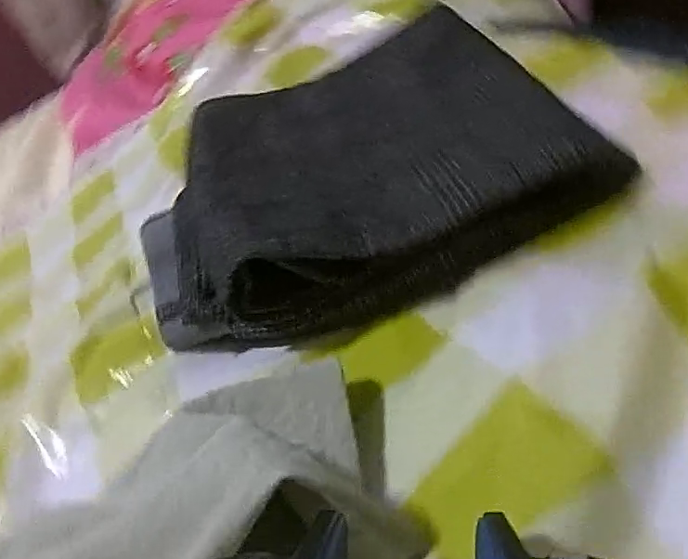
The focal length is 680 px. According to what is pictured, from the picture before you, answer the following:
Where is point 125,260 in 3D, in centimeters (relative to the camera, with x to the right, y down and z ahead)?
(-15.4, -1.6, 47.3)

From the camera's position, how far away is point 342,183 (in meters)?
0.335

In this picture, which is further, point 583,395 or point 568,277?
point 568,277

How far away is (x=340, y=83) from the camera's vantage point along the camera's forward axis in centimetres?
41.3

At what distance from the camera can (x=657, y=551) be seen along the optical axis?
153 millimetres

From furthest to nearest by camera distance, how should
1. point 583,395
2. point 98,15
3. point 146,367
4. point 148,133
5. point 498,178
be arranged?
point 98,15 → point 148,133 → point 146,367 → point 498,178 → point 583,395

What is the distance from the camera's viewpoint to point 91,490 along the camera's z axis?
29.7 cm

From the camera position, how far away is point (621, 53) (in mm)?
377

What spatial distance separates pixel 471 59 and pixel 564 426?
268mm

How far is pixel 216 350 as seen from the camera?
33.5cm

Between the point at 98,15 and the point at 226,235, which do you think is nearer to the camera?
the point at 226,235

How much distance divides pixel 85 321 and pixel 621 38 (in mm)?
384

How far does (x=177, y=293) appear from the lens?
350 millimetres

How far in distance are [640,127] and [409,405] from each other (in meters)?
0.182

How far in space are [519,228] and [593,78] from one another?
0.137 metres

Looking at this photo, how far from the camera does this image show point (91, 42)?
2009 millimetres

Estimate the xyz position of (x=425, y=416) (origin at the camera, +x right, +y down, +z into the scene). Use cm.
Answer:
(2.9, 4.9, 24.2)
